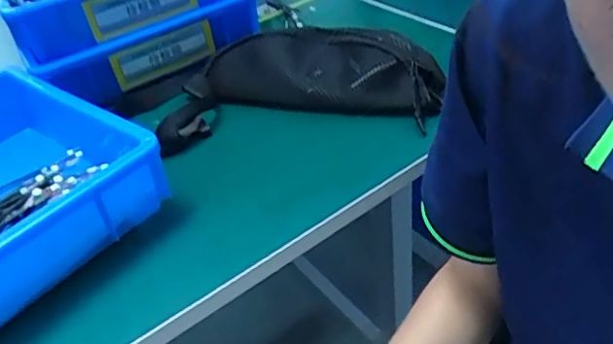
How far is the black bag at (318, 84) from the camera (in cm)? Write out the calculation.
Endpoints: (159, 124), (442, 97)
Actual span ≈ 29.5 cm
Span in pixels = √((442 - 159)² + (124 - 97)²) = 284 px
Focal length ≈ 550 px
Depth = focal length · actual span / span in pixels = 550 · 29.5 / 284 = 57.1 cm
